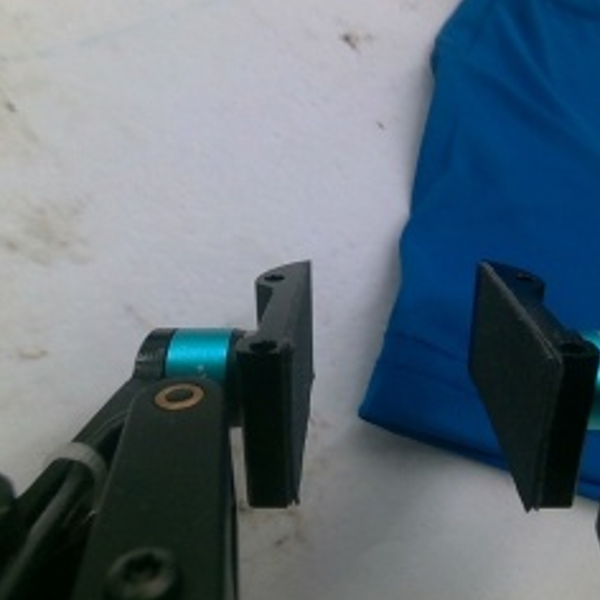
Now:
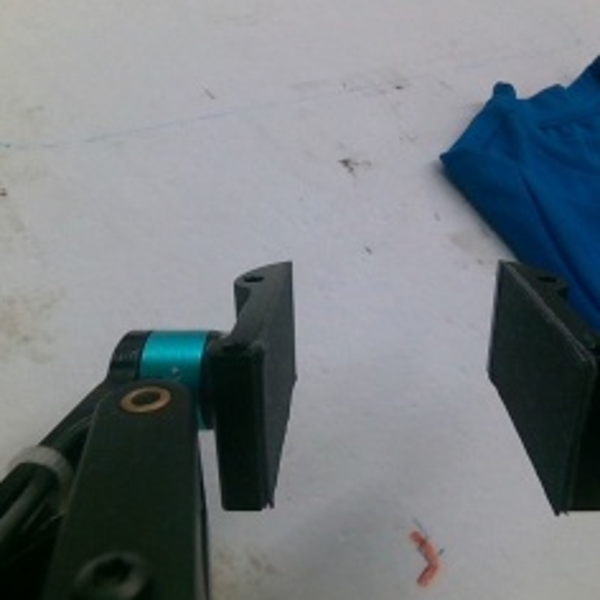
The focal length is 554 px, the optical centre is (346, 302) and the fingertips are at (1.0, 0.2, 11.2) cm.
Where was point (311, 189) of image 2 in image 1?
[315, 69]
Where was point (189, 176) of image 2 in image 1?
[190, 69]
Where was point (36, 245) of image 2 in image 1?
[54, 154]
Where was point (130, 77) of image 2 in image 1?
out of view
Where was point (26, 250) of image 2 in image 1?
[45, 160]
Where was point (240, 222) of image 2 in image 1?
[249, 110]
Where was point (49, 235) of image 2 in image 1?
[64, 143]
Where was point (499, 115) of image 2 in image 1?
out of view
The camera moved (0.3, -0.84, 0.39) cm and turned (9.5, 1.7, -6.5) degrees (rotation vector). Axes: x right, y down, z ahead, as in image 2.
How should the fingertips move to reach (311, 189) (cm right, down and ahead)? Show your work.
In image 1: (315, 69)
Lens distortion: small
With the camera's turn undone = (315, 69) rotated by (-9.5, -1.7, 6.5) degrees = (321, 168)
Parallax in y = 168 - 189 = -21 px
Pixels from centre = 168 - 302 = -134 px
Depth = (focal length * move down - pixels from centre * move ahead) / parallax = (554 * (-0.84) - (-134) * 0.39) / (-21) = (-465.36 - (-52.26)) / (-21) = -413.1 / (-21) = 19.7 cm
Right of the camera = (x - centre x) * depth / focal length = (311 - 346) * 19.7 / 554 = -1.2 cm
Down from the camera = (y - centre y) * depth / focal length = (189 - 302) * 19.7 / 554 = -4.0 cm
Offset = (right, down, depth) - fingertips = (-1.2, -4.0, 19.7) - (1.0, 0.2, 11.2) = (-2.2, -4.2, 8.5) cm
If I closed now, would that point be between the fingertips? no
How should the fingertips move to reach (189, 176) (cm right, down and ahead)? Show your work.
In image 1: (190, 69)
Lens distortion: small
With the camera's turn undone = (190, 69) rotated by (-9.5, -1.7, 6.5) degrees = (202, 153)
Parallax in y = 153 - 176 = -23 px
Pixels from centre = 153 - 302 = -149 px
Depth = (focal length * move down - pixels from centre * move ahead) / parallax = (554 * (-0.84) - (-149) * 0.39) / (-23) = (-465.36 - (-58.11)) / (-23) = -407.25 / (-23) = 17.7 cm
Right of the camera = (x - centre x) * depth / focal length = (189 - 346) * 17.7 / 554 = -5.0 cm
Down from the camera = (y - centre y) * depth / focal length = (176 - 302) * 17.7 / 554 = -4.0 cm
Offset = (right, down, depth) - fingertips = (-5.0, -4.0, 17.7) - (1.0, 0.2, 11.2) = (-6.0, -4.2, 6.5) cm
If I closed now, would that point be between the fingertips? no
